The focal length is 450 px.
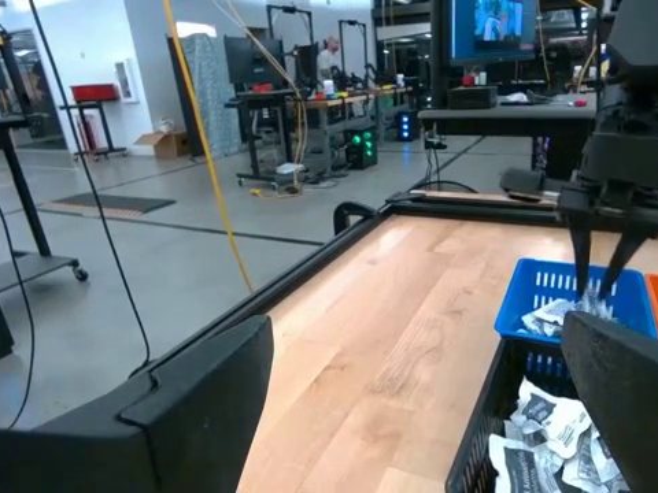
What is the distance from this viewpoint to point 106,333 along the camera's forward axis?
193.7cm

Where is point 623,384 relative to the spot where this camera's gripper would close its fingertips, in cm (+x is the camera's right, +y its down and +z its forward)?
(3.4, 0.6, -3.0)

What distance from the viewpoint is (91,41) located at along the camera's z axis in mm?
4576

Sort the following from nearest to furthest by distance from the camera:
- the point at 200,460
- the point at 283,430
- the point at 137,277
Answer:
the point at 200,460 → the point at 283,430 → the point at 137,277

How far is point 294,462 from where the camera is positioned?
1.032ft

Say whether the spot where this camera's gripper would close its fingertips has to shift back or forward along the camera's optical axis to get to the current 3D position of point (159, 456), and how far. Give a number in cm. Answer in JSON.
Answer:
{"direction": "back", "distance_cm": 4.4}

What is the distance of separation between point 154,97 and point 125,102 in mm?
293

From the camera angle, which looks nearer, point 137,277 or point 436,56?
point 436,56

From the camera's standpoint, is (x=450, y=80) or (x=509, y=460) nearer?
(x=509, y=460)

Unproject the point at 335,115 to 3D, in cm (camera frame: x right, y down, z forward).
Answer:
(6.6, -119.3, 407.2)

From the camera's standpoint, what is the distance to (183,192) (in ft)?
12.713

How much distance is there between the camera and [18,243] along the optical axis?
9.668 feet

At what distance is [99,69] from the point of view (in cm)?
467.3

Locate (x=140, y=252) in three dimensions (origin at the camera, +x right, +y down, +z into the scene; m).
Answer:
(-1.100, 0.037, 2.731)

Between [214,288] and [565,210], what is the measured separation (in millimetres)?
2005

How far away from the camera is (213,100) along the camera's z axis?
4.255 meters

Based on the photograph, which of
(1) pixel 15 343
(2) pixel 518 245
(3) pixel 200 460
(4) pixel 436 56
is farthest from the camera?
(1) pixel 15 343

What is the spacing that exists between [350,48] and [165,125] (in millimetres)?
2088

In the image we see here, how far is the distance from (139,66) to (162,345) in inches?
145.95

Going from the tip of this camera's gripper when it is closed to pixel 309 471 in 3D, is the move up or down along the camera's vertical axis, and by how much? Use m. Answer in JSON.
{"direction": "down", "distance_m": 0.135}

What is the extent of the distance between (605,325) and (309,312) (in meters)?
0.438

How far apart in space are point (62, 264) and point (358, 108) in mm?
2820

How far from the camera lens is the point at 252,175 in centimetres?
390.0

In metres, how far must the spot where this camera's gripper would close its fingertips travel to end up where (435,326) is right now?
0.368

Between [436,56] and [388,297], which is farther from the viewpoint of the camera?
[436,56]

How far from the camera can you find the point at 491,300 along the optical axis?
1.621 ft

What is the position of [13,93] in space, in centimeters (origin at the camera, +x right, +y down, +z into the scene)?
(-146.3, -71.2, 221.6)
